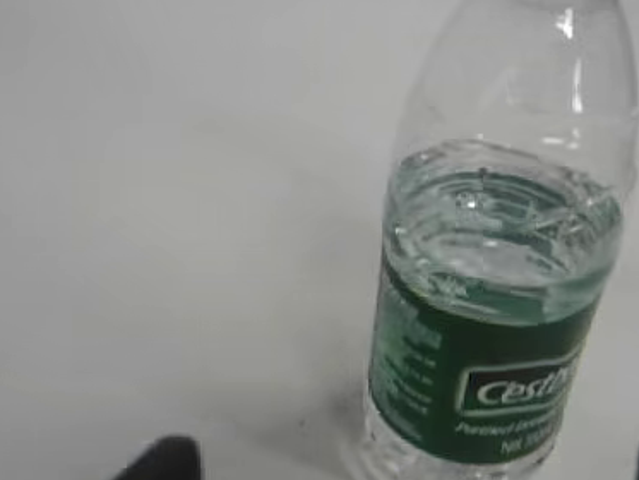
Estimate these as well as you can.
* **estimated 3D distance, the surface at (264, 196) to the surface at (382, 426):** 135 mm
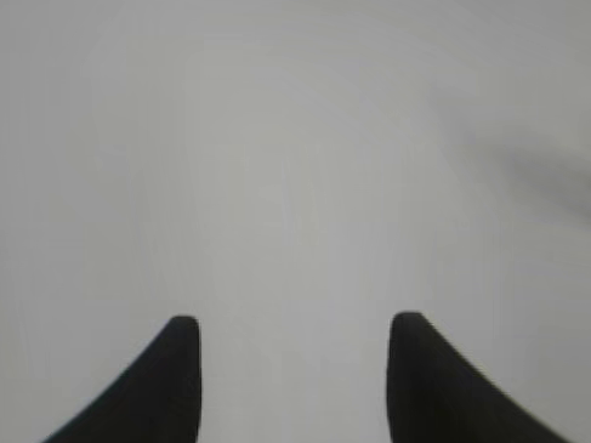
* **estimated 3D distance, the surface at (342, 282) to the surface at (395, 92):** 203 mm
